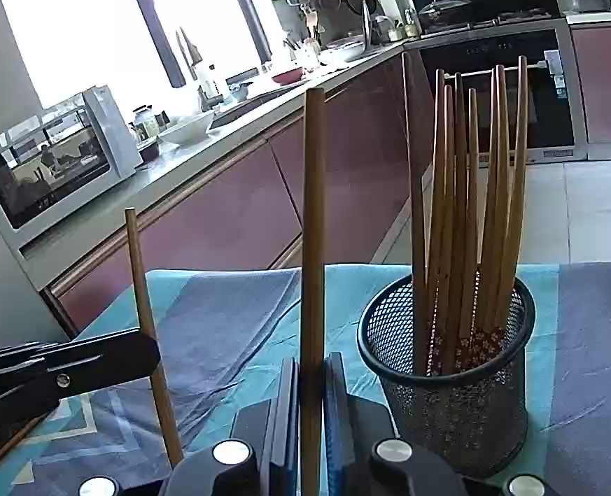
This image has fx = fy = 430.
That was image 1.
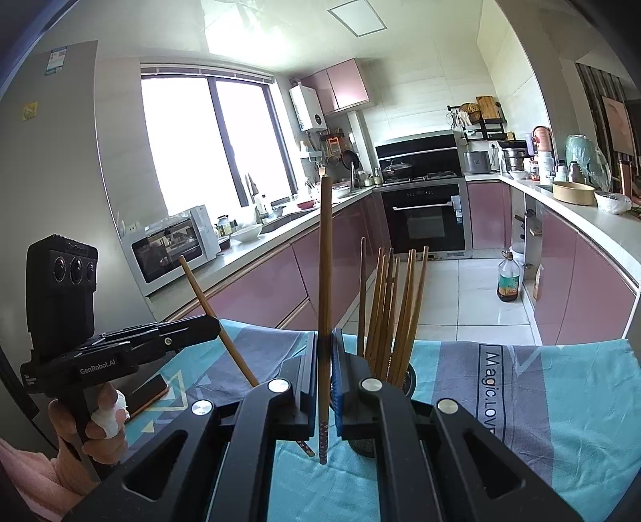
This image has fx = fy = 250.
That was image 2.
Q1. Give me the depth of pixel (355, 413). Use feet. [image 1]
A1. around 0.3 ft

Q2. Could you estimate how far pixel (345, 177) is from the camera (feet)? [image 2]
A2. around 8.5 ft

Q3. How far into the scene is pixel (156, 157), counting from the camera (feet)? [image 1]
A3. around 3.9 ft

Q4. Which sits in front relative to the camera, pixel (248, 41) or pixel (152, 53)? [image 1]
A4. pixel (152, 53)

